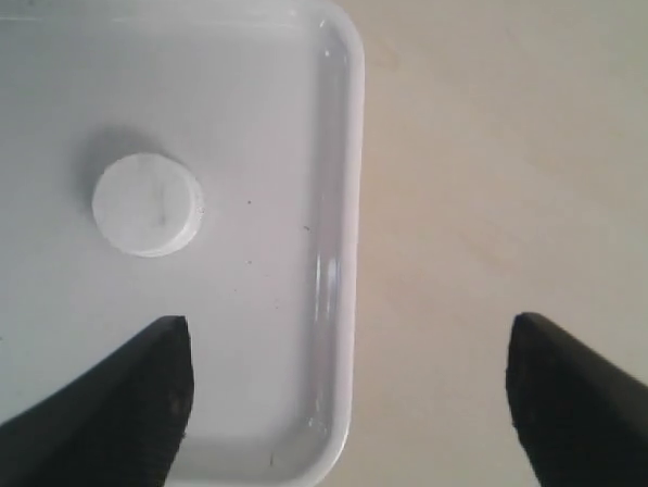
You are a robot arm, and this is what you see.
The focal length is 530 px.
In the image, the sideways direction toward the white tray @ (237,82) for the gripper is left.
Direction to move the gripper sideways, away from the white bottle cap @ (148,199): right.
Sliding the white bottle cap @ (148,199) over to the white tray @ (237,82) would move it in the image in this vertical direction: up.
